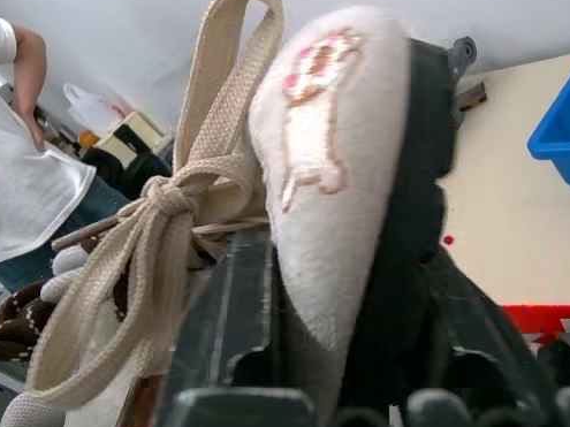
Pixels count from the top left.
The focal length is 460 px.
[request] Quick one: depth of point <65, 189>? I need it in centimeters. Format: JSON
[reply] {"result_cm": 106.8}
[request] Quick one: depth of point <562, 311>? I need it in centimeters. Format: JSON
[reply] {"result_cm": 25.7}
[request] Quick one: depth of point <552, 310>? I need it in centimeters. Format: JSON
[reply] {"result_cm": 26.1}
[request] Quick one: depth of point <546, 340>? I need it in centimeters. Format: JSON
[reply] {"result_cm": 26.7}
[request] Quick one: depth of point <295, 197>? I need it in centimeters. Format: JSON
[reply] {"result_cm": 6.1}
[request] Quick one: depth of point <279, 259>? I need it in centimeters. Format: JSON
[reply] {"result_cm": 6.7}
